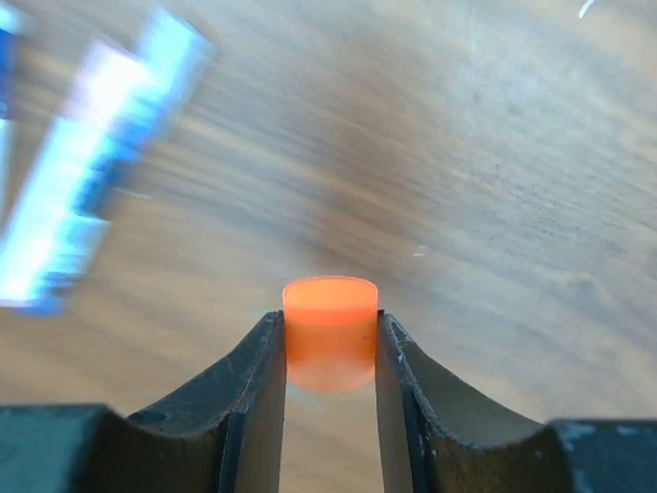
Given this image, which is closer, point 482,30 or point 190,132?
point 482,30

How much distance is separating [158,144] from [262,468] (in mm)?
147

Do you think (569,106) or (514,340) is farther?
(514,340)

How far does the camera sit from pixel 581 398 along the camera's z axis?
0.696 feet

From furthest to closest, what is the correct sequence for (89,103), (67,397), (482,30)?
(67,397) → (89,103) → (482,30)

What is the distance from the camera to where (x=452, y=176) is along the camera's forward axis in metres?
0.187

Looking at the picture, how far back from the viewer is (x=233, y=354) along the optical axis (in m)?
0.105

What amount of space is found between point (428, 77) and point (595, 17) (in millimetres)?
57

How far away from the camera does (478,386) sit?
8.48 inches

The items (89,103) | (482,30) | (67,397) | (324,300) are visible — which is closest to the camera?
(324,300)

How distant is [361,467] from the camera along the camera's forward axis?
0.237m

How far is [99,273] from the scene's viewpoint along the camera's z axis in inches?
8.53

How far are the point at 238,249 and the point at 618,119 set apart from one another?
0.151 metres

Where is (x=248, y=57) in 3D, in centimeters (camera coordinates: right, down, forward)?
(-2.9, -6.8, 18.1)

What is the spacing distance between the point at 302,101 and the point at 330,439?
0.502 ft

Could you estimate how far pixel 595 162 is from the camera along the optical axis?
18.0 cm

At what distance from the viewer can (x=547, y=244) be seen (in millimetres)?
192

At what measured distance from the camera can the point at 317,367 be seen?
0.136 m

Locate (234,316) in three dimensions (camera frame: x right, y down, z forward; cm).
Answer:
(-4.1, 3.1, 21.7)

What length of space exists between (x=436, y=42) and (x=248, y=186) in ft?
0.284

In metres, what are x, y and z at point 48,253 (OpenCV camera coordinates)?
(-0.116, 0.003, 0.206)

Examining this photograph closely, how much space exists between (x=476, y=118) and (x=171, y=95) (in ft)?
0.365
